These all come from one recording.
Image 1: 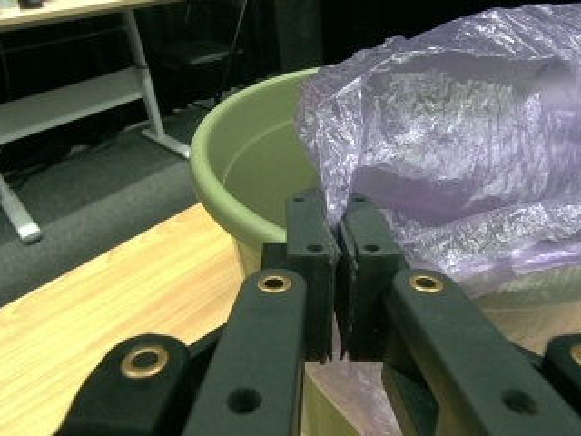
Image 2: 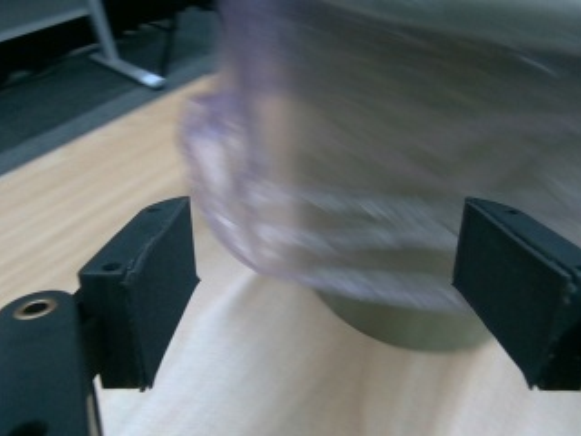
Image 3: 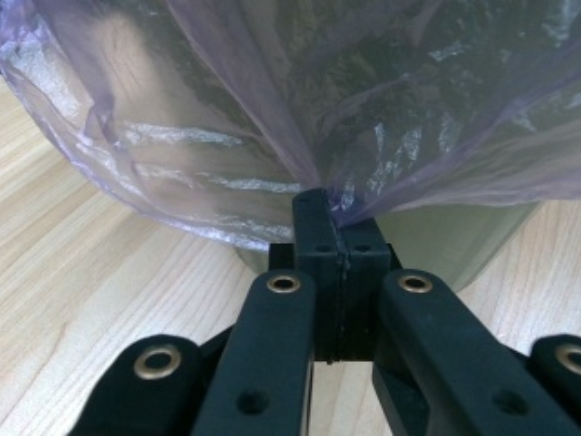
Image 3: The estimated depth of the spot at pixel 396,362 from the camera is 7 centimetres.
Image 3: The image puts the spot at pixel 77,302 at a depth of 19 centimetres.
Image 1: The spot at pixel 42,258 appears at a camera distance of 140 centimetres.
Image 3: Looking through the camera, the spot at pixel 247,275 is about 20 centimetres away.
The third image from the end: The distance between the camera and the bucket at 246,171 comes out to 25 centimetres.
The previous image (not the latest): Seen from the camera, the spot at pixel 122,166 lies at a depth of 36 centimetres.
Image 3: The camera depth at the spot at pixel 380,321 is 8 centimetres.
